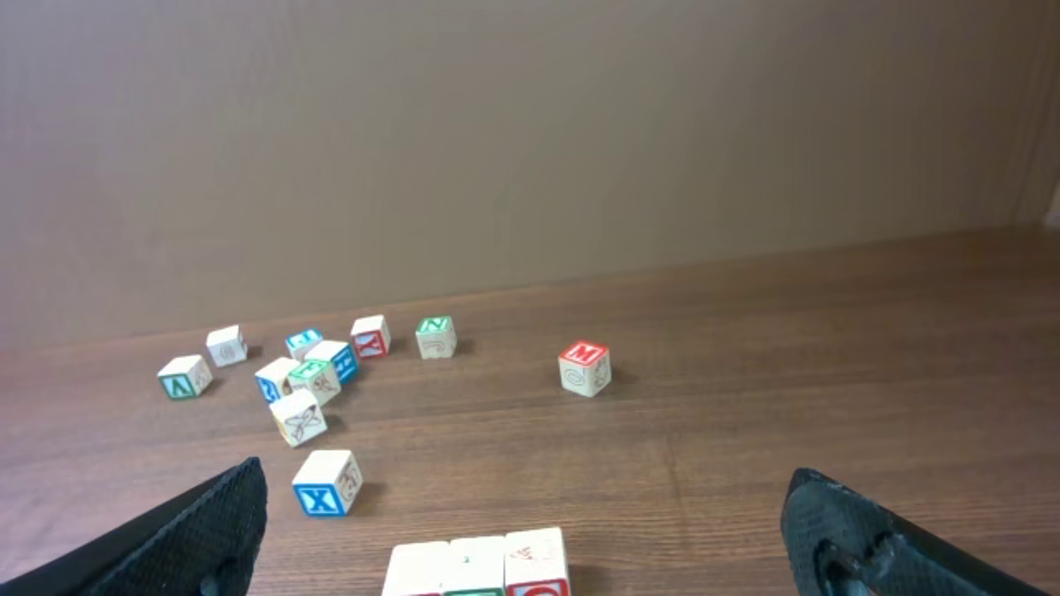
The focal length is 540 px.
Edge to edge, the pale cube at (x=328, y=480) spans 4.3 cm.
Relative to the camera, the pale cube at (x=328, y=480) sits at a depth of 33.8 cm.
